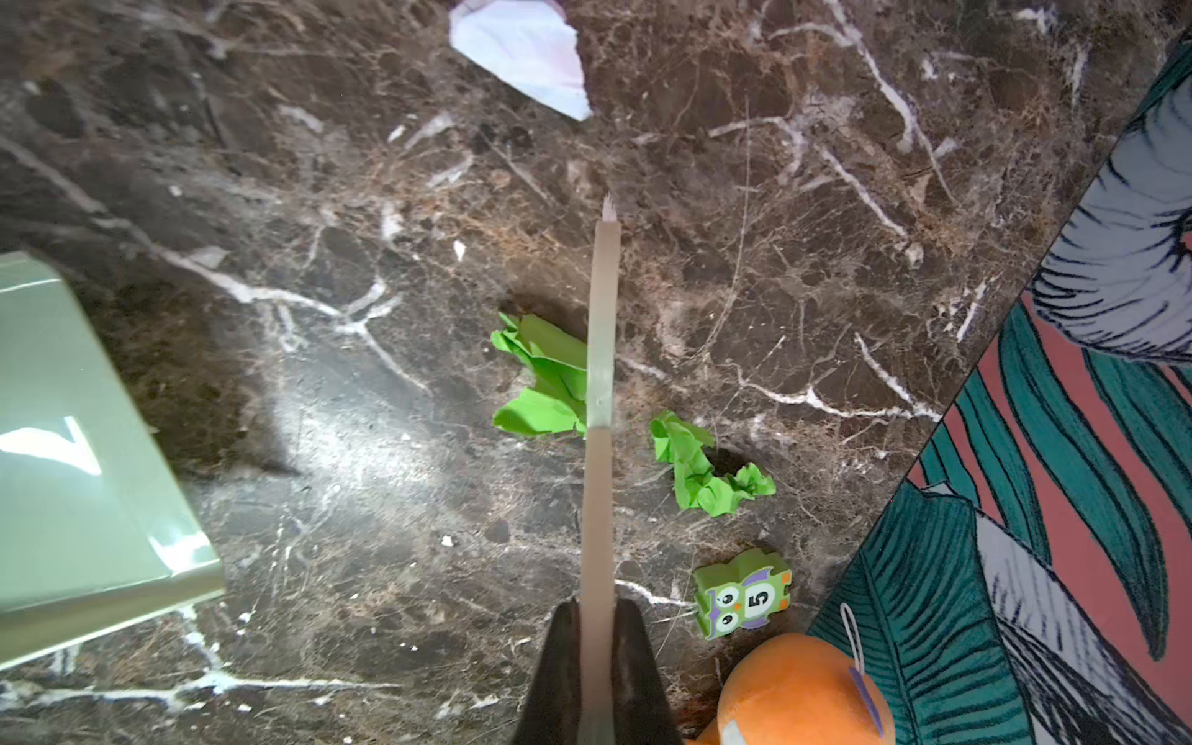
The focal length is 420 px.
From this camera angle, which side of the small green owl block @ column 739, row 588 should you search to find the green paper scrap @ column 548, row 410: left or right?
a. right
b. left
b.
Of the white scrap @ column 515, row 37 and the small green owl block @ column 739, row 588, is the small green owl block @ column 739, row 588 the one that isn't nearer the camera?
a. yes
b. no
a.
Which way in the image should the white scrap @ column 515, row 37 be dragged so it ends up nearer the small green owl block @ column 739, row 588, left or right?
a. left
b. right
b.
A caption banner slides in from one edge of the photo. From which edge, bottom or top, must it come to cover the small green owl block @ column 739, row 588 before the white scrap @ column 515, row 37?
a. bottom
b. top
a.
